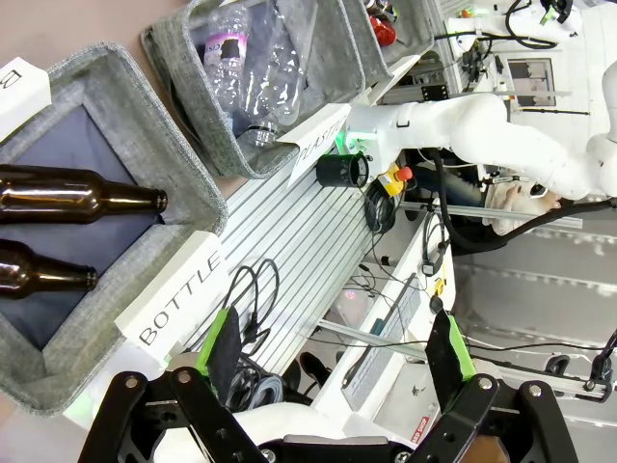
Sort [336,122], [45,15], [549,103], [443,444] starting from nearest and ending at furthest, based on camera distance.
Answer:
[443,444]
[45,15]
[336,122]
[549,103]

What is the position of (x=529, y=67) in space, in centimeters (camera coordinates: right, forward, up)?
(152.1, 186.9, 116.7)

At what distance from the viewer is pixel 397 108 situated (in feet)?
2.653

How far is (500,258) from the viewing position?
2832mm

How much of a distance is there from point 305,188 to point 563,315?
8.490 ft

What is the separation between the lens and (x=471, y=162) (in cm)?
69.8

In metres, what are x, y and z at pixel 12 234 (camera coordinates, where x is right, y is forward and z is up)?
(-0.295, 0.257, 0.002)

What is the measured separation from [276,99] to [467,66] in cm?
163.7

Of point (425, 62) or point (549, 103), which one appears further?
point (549, 103)

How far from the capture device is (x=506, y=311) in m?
2.581

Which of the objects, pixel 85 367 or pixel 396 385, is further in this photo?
pixel 396 385

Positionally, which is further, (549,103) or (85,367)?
(549,103)

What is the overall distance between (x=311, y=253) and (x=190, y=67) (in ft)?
1.956

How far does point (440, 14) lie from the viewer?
138.5 centimetres

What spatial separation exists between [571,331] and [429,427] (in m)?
2.114

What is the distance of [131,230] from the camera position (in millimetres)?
364

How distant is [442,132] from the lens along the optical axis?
739 millimetres

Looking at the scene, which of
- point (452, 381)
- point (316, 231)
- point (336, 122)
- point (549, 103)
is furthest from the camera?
point (549, 103)

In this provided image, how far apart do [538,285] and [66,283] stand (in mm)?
3103

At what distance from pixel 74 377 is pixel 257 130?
383 mm

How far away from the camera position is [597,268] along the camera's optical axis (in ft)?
7.025

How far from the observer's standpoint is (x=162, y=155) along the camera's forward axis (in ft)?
1.092

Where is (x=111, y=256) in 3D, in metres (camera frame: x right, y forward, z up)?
(-0.221, 0.349, -0.022)
